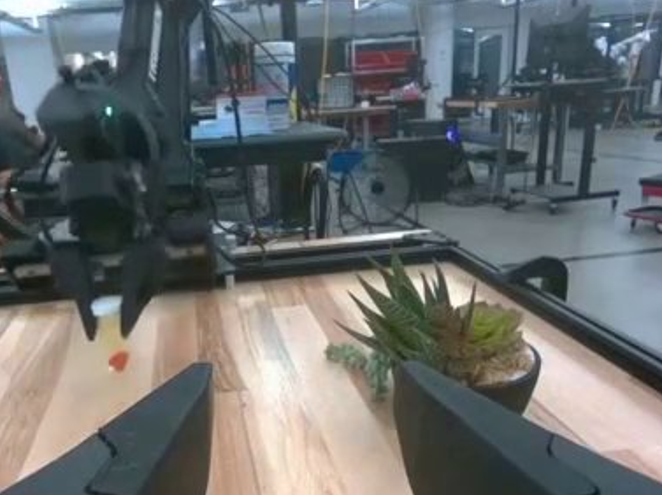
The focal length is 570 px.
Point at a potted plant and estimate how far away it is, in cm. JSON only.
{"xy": [462, 337], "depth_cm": 37.7}
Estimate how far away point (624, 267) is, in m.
3.124
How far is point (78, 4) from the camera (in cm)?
386.4
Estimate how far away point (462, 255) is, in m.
0.787
